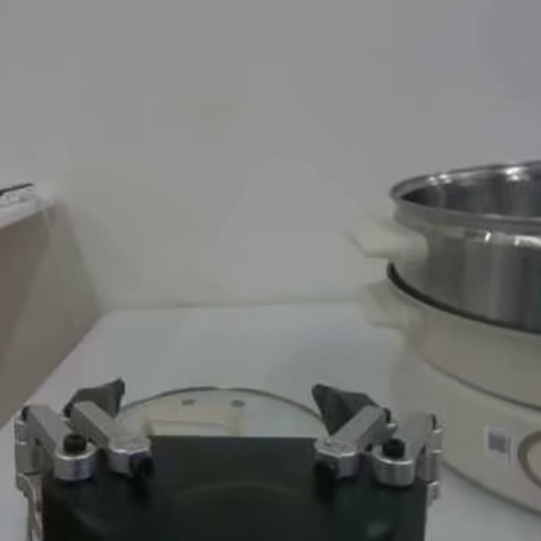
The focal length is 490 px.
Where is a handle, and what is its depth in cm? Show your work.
Position in the image: (384, 238)
Edge pixels: (347, 234), (426, 242)
Apparent size = √((426 − 347)² + (242 − 234)²) = 79 px
Actual size ≈ 6.4 cm
Distance = focal length × actual size ÷ apparent size = 490 × 6.4 ÷ 79 = 39.7 cm
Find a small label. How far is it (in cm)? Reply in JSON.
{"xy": [499, 440], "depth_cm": 35.1}
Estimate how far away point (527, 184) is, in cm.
49.8
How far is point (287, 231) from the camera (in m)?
0.760
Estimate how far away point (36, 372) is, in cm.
93.5
